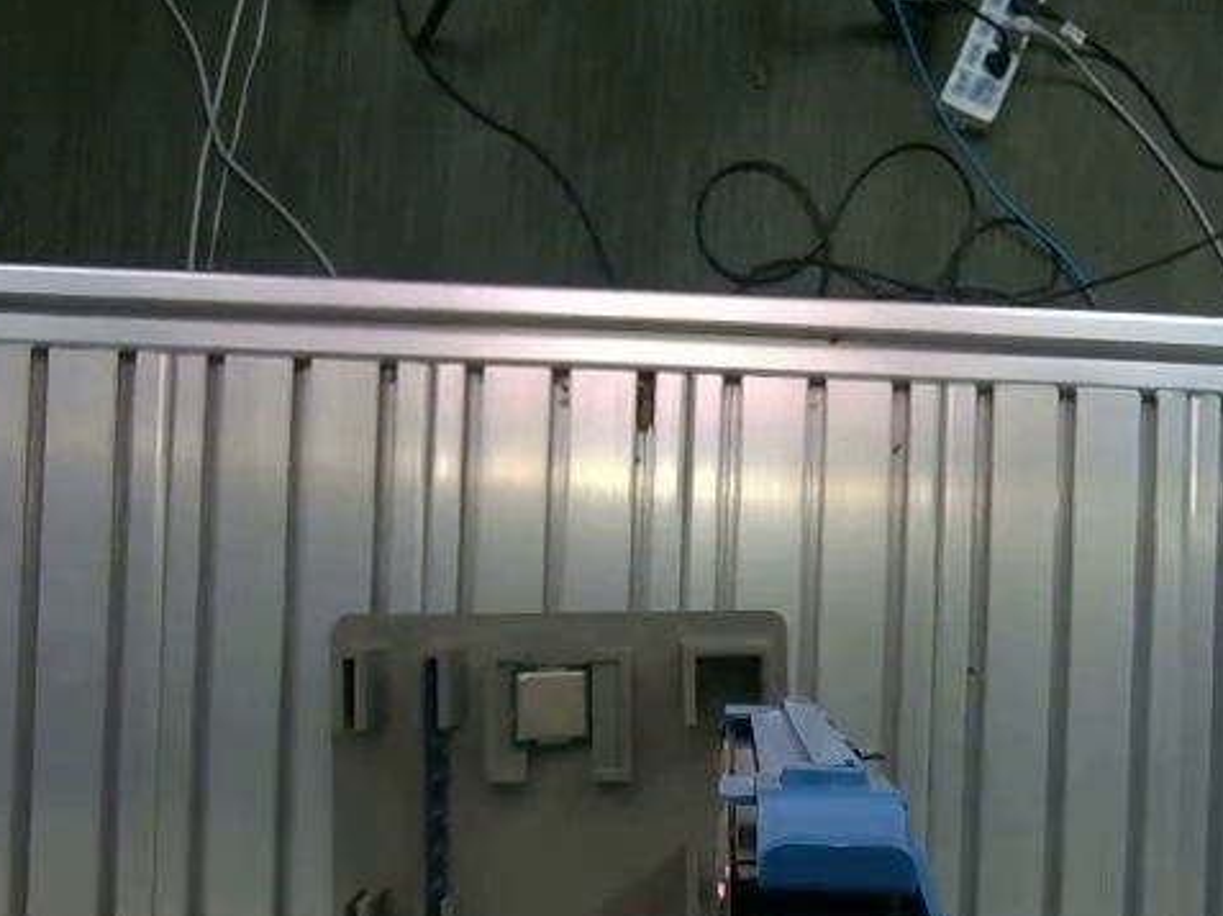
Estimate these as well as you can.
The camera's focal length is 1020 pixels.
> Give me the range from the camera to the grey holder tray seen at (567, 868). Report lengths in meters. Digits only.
0.464
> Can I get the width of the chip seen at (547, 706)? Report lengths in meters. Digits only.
0.032
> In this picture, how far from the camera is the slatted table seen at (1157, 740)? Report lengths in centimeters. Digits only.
48.3
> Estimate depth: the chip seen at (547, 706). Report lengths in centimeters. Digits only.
45.6
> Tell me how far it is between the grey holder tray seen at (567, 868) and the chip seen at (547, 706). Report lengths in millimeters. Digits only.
75
